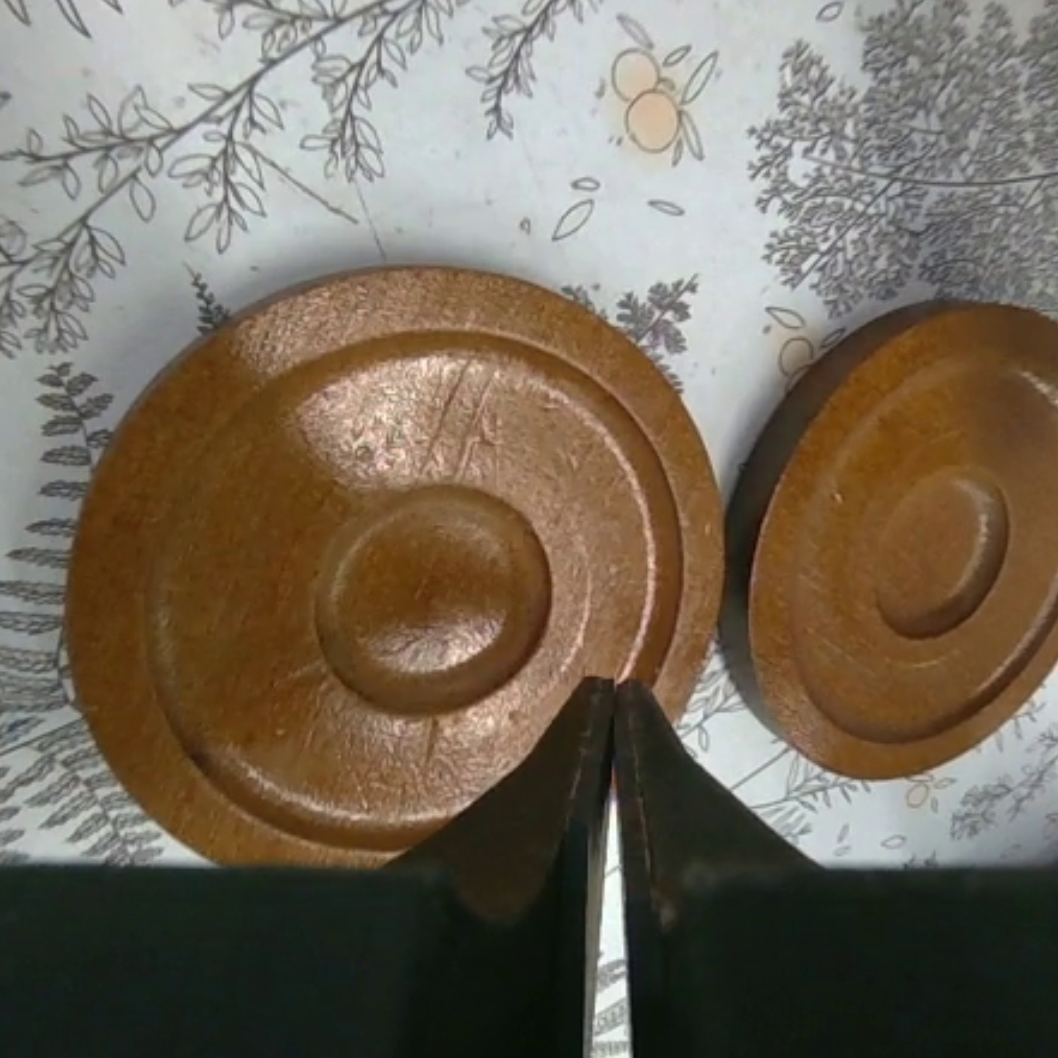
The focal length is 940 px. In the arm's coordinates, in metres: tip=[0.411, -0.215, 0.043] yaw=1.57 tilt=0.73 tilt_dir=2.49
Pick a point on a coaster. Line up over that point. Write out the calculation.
Coaster: pixel (416, 502)
Going straight down, the gripper lands at: (551, 643)
Offset right in the image ≈ -0.022 m
Offset up in the image ≈ 0.028 m
Image right, in the arm's axes = (cos(yaw), sin(yaw)) = (cos(1.57), sin(1.57)) = (0.001, 1.000)
Image up, in the arm's axes = (-sin(yaw), cos(yaw)) = (-1.000, 0.001)
Move = offset right × image right + offset up × image up = -0.022 × (0.001, 1.000) + 0.028 × (-1.000, 0.001) = (-0.028, -0.022) m
New position = tip + move = (0.411, -0.215) + (-0.028, -0.022) = (0.383, -0.237) m
Length of the move = √((-0.028)² + (-0.022)²) = 0.036 m
Lined up already (within 0.02 m)? 0.036 ≥ 0.02, so no
